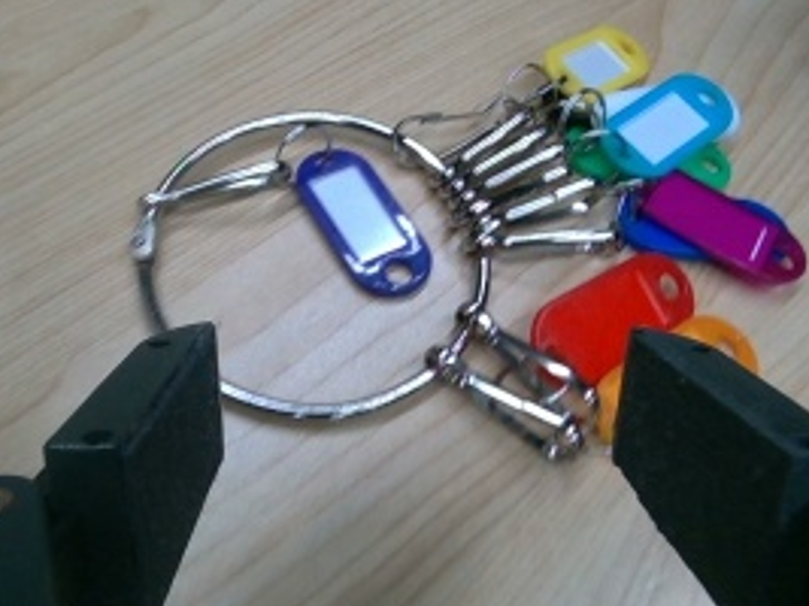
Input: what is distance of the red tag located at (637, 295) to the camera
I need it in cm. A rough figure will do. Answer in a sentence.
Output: The distance from the camera to the red tag located at (637, 295) is 15 cm.
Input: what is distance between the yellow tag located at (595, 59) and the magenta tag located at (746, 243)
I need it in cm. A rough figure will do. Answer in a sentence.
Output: The Euclidean distance from the yellow tag located at (595, 59) to the magenta tag located at (746, 243) measures 7 cm.
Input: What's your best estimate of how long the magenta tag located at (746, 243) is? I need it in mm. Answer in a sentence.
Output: From one end to the other, the magenta tag located at (746, 243) is roughly 43 mm.
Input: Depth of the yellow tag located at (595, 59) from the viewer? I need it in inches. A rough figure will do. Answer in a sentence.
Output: The depth of the yellow tag located at (595, 59) is 8 in.
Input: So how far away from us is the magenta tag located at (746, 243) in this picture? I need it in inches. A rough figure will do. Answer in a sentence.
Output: The magenta tag located at (746, 243) is at a depth of 7 in.
